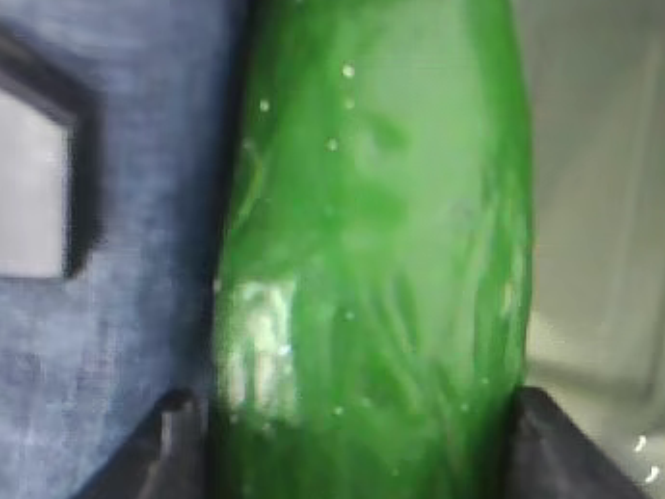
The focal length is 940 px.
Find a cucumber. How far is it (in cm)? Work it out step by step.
Location: (369, 340)
Edges: (219, 285), (526, 312)
Apparent span = √((526 - 219)² + (312 - 285)²) = 308 px
Real span ≈ 3.6 cm
Distance = focal length · real span / apparent span = 940 · 3.6 / 308 = 11.0 cm
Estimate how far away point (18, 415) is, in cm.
11.8
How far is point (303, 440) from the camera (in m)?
0.103
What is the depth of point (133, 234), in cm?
11.2
